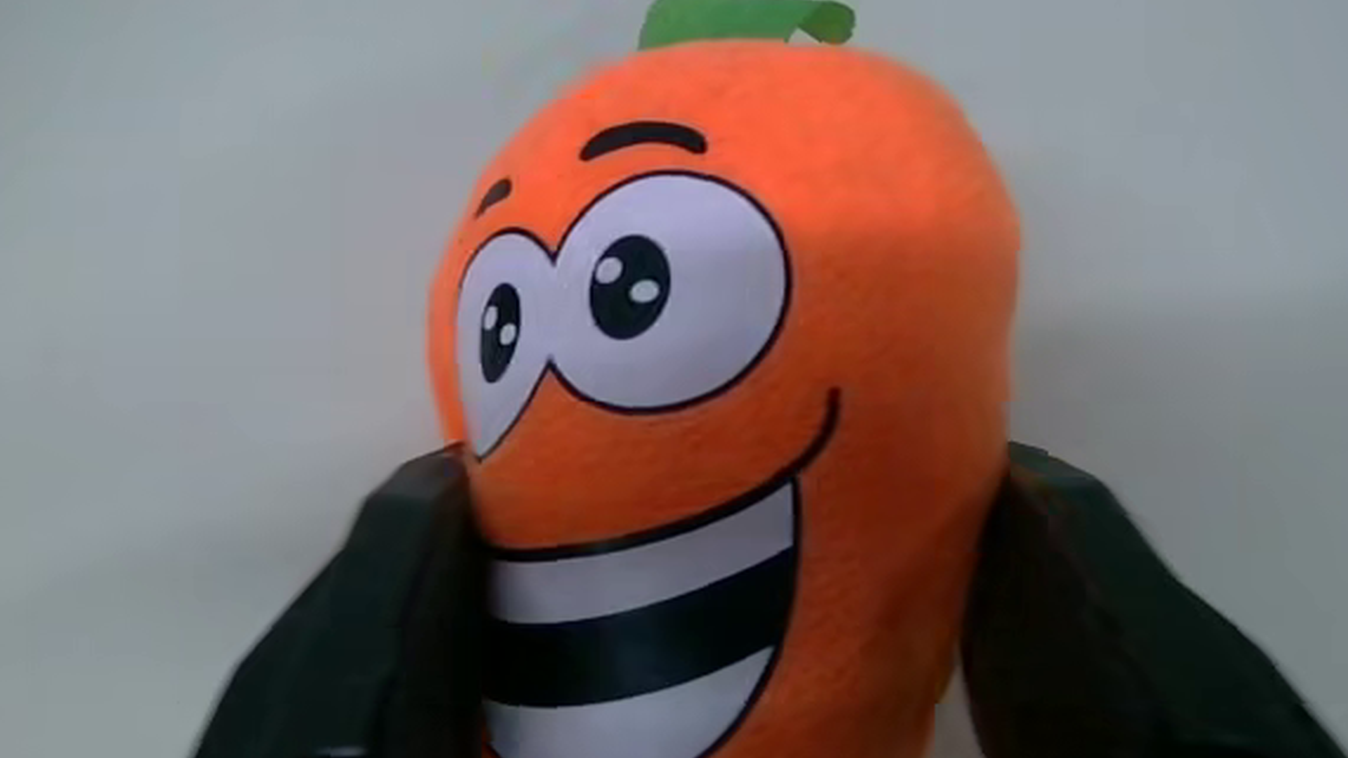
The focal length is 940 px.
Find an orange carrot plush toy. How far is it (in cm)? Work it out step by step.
Pixel: (723, 291)
Opposite edges: (468, 459), (1004, 459)
Size in pixels = 1004 - 468 = 536 px
Actual size: about 4.7 cm
Depth = focal length * actual size / size in pixels = 940 * 4.7 / 536 = 8.2 cm
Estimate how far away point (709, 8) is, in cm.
11.8
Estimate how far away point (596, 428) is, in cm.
7.6
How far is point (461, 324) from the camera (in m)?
0.091
